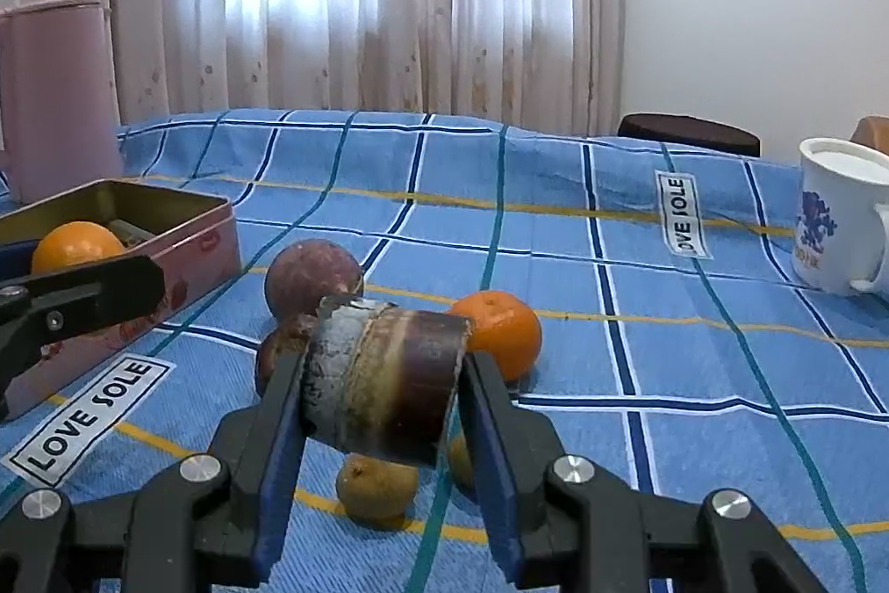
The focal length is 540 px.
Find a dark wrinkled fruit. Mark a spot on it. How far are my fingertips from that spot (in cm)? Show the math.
Where the fingertips would meet: at (385, 374), depth ≈ 12.9 cm
Dark wrinkled fruit: at (309, 270), depth ≈ 26.2 cm
Ahead = object depth - fingertip depth = 26.2 - 12.9 = 13.3 cm
Right of the fingertips ≈ -3.6 cm
Down from the fingertips ≈ -1.5 cm
Total distance = √(ahead² + right² + down²) = √(13.3² + (-3.6)² + (-1.5)²) = 13.9 cm
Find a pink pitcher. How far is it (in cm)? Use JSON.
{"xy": [55, 47], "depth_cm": 45.9}
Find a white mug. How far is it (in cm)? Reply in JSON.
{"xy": [835, 206], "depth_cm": 27.5}
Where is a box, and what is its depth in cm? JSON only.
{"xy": [187, 229], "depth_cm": 30.1}
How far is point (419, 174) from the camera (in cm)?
47.9
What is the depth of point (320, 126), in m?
0.538
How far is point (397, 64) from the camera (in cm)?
152.5
